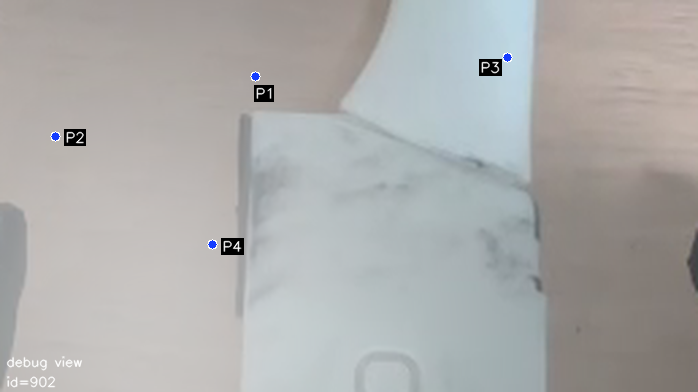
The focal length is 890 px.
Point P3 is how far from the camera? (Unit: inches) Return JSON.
{"value_in": 5.9}

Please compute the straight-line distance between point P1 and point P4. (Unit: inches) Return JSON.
{"value_in": 1.3}

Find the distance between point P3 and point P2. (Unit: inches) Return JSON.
{"value_in": 3.2}

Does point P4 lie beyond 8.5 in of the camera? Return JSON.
{"value": false}

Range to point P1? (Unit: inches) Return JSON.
{"value_in": 6.5}

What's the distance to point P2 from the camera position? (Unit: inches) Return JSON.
{"value_in": 6.3}

